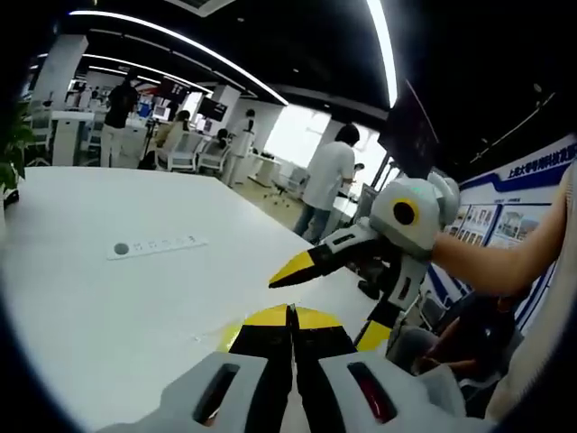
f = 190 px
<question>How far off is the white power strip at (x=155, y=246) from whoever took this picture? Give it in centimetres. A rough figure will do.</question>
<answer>roughly 38 cm</answer>
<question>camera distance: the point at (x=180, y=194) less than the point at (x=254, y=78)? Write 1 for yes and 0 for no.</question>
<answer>1</answer>
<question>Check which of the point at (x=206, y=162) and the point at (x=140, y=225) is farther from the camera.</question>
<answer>the point at (x=206, y=162)</answer>
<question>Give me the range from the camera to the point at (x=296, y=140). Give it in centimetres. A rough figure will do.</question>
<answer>roughly 515 cm</answer>
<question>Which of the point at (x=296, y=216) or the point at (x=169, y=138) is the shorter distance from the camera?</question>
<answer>the point at (x=169, y=138)</answer>
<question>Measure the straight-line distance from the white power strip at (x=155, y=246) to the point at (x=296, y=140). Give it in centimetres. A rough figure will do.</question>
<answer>roughly 530 cm</answer>
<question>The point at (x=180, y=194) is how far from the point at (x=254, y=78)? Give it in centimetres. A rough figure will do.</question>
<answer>roughly 446 cm</answer>
